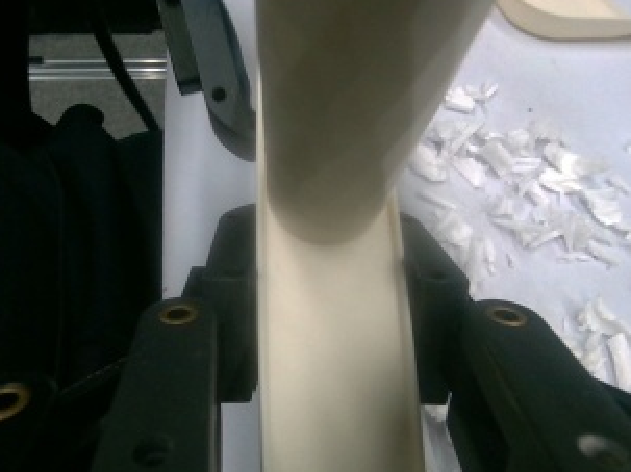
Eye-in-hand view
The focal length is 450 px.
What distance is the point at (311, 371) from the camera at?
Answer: 7.8cm
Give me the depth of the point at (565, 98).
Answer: 30.1cm
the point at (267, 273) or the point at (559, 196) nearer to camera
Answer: the point at (267, 273)
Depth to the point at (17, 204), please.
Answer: 22.4cm
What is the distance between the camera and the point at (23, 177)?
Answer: 24.9cm
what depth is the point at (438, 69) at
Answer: 6.5cm
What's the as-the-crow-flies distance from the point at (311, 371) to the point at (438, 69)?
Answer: 5.2cm
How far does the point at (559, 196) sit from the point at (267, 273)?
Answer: 21.4cm
